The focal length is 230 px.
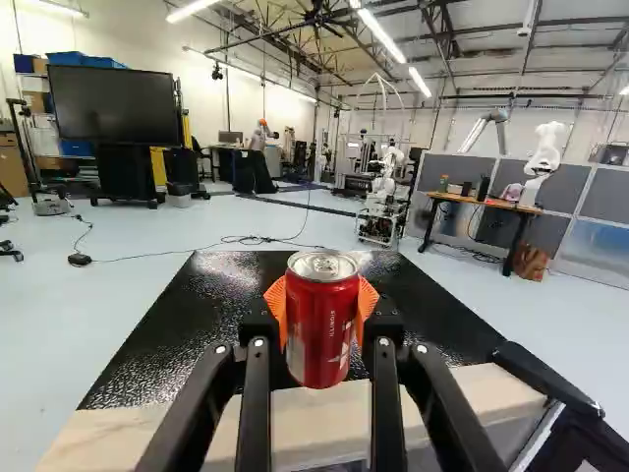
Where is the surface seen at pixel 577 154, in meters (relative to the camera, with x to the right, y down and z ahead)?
(6.634, -2.367, 5.919)

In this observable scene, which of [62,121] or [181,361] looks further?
[62,121]

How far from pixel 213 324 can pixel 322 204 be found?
4.984m

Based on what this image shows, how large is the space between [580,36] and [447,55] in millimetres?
2770

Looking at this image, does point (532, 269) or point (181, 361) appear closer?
point (181, 361)

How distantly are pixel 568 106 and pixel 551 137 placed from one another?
6.286m

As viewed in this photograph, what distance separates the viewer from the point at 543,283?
7.914 feet

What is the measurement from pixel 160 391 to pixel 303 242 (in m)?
2.728

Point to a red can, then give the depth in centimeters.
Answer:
[322, 338], 17.3 centimeters

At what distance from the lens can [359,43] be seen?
598.5 cm

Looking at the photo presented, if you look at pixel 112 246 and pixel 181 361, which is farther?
pixel 112 246

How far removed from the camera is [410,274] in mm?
473

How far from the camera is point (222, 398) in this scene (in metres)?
0.118

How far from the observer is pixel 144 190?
11.921 feet

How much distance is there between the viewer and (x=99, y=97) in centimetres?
292.6

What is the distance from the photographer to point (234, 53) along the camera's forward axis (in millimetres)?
6119

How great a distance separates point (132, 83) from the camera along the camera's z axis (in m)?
2.920

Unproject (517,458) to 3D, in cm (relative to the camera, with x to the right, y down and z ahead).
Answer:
(23.3, 25.5, 26.9)
